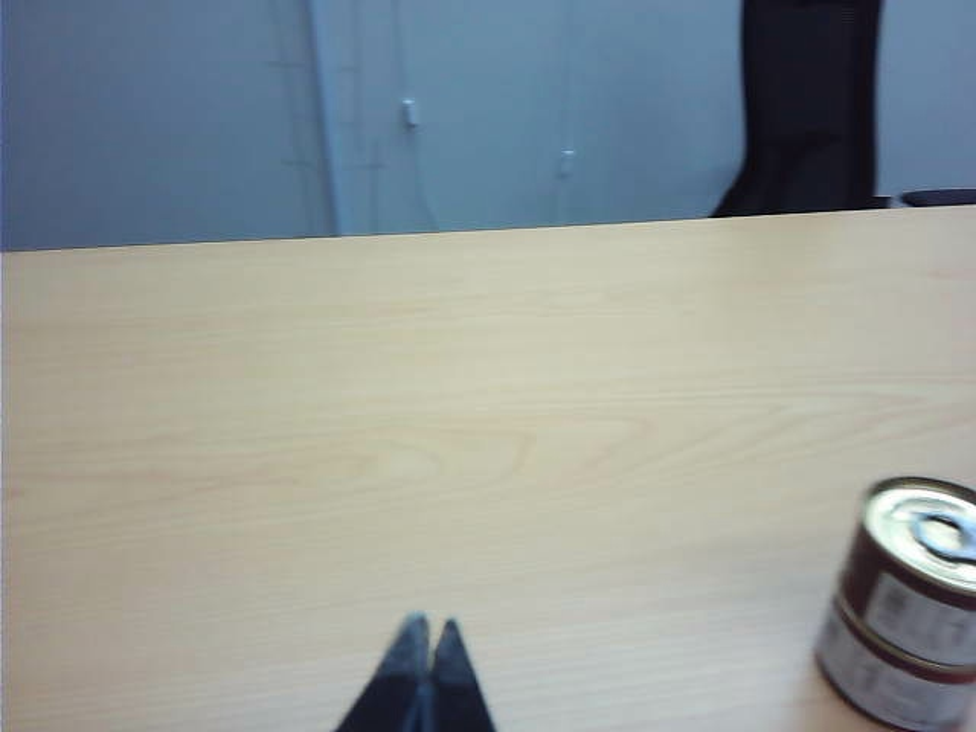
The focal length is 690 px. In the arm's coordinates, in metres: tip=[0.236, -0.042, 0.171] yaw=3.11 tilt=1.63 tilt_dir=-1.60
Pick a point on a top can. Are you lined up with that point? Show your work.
Top can: pixel (912, 568)
Where the gripper would land if lowered straight down: below the image
Offset right in the image ~ 0.141 m
Offset up in the image ~ 0.107 m
Image right, in the arm's axes = (cos(yaw), sin(yaw)) = (cos(3.11), sin(3.11)) = (-1.000, 0.032)
Image up, in the arm's axes = (-sin(yaw), cos(yaw)) = (-0.032, -1.000)
Move = offset right * image right + offset up * image up = 0.141 * (-1.000, 0.032) + 0.107 * (-0.032, -1.000) = (-0.144, -0.102) m
Goal = tip + move = (0.236, -0.042) + (-0.144, -0.102) = (0.092, -0.144) m
Length of the move = sqrt((-0.144)**2 + (-0.102)**2) = 0.176 m
Lined up (within 0.02 m)? 0.176 >= 0.02, so no
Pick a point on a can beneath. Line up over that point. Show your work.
Can beneath: pixel (891, 687)
Where the gripper would land if lowered straight down: below the image
Offset right in the image ~ 0.140 m
Offset up in the image ~ 0.099 m
Image right, in the arm's axes = (cos(yaw), sin(yaw)) = (cos(3.11), sin(3.11)) = (-1.000, 0.032)
Image up, in the arm's axes = (-sin(yaw), cos(yaw)) = (-0.032, -1.000)
Move = offset right * image right + offset up * image up = 0.140 * (-1.000, 0.032) + 0.099 * (-0.032, -1.000) = (-0.143, -0.095) m
Goal = tip + move = (0.236, -0.042) + (-0.143, -0.095) = (0.093, -0.137) m
Length of the move = sqrt((-0.143)**2 + (-0.095)**2) = 0.172 m
Lined up before the move (within 0.02 m)? 0.172 >= 0.02, so no
